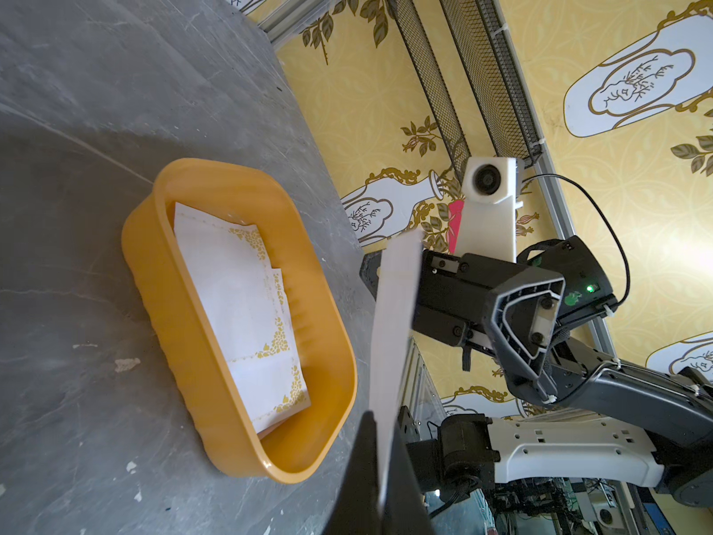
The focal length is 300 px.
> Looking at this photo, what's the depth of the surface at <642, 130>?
About 52 cm.
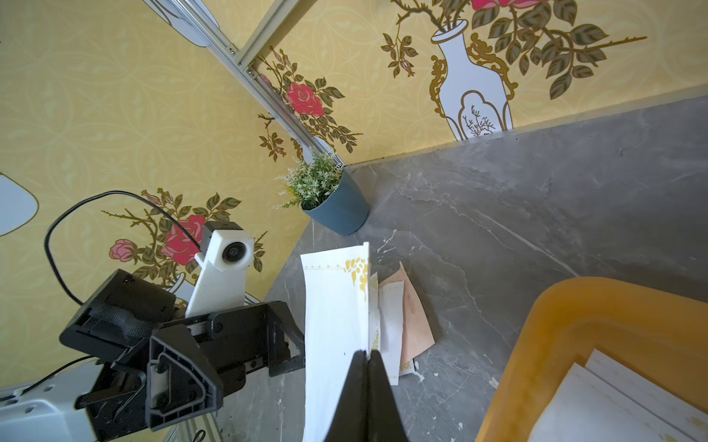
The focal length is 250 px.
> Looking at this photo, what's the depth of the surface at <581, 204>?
About 34 cm.
